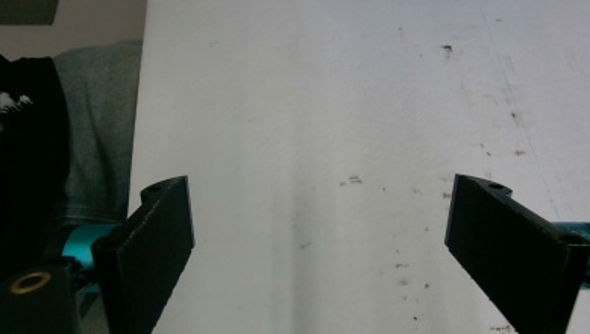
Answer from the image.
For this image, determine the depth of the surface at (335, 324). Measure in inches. ~8.1 inches
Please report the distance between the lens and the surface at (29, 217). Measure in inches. ~11.9 inches
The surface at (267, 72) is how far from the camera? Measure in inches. ~10.7 inches
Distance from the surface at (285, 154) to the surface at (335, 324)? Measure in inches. ~4.7 inches
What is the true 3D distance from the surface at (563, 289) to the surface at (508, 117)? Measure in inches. ~9.1 inches
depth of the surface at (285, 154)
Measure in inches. ~9.7 inches
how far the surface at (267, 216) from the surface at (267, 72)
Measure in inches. ~4.7 inches
